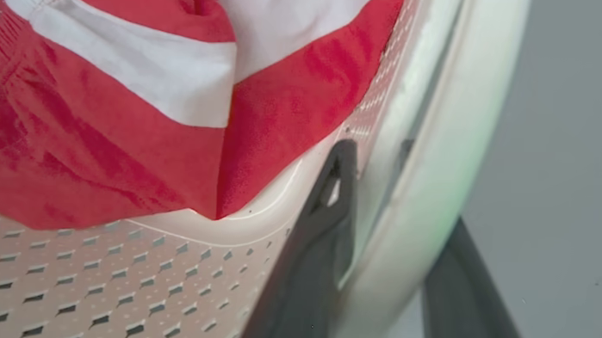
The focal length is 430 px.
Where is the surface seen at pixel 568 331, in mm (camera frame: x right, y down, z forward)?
(274, 170, 411)

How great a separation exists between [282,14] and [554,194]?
1.159 feet

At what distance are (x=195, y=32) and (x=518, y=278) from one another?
1.293ft

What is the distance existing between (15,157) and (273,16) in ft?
0.449

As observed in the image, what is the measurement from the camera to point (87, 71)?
18.4 centimetres

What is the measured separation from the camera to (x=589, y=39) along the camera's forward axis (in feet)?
1.292

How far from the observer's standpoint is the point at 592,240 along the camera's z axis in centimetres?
40.5

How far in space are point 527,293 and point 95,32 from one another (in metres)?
0.433

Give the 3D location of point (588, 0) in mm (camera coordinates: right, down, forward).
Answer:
(304, -179, 391)

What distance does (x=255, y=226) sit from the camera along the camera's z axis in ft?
0.773

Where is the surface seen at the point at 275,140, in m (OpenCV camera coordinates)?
(-0.013, -0.015, 0.219)

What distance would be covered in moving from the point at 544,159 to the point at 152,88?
1.264 ft

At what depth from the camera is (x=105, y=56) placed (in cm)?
18.2

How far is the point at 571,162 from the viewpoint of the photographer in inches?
15.91

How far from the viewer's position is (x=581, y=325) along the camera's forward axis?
0.409m

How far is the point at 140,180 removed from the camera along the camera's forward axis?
21.4 cm

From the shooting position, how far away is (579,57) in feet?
1.300
